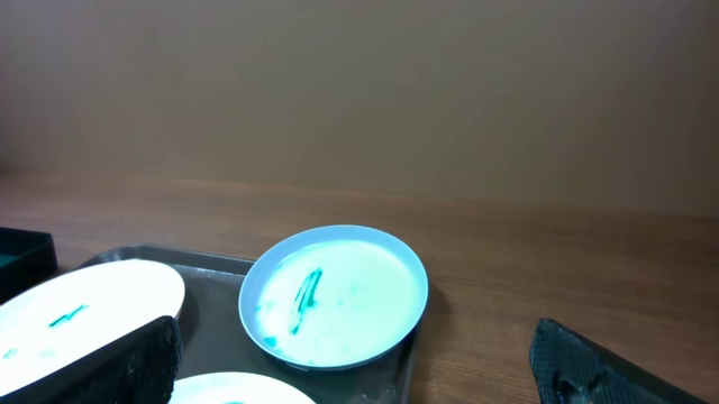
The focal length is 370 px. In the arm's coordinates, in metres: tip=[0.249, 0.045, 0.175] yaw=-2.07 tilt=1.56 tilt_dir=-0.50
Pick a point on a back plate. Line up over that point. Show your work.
Back plate: at (334, 294)
Where the gripper would land: below the image
Error right in the image: about -0.027 m
Error up in the image: about 0.223 m
Image right, in the arm's axes = (cos(yaw), sin(yaw)) = (cos(-2.07), sin(-2.07)) = (-0.479, -0.878)
Image up, in the arm's axes = (-sin(yaw), cos(yaw)) = (0.878, -0.479)
Move = error right * image right + error up * image up = -0.027 * (-0.479, -0.878) + 0.223 * (0.878, -0.479) = (0.209, -0.083) m
New position = tip + move = (0.249, 0.045) + (0.209, -0.083) = (0.458, -0.038) m
Distance to move = sqrt(0.209^2 + (-0.083)^2) = 0.225 m
Lined up before moving (within 0.02 m)? 0.225 >= 0.02, so no
